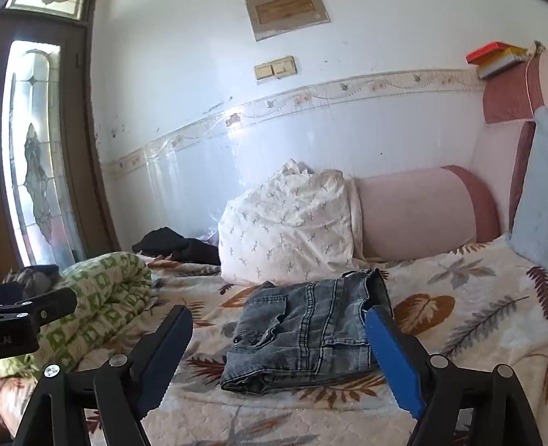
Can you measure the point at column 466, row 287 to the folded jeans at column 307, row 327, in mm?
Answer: ~336 mm
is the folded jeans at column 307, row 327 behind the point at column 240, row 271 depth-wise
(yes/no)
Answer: no
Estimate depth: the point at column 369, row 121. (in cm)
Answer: ~86 cm
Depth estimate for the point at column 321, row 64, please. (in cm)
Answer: ~86 cm
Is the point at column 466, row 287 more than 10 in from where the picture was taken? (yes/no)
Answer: yes
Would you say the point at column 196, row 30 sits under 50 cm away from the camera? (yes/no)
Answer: no
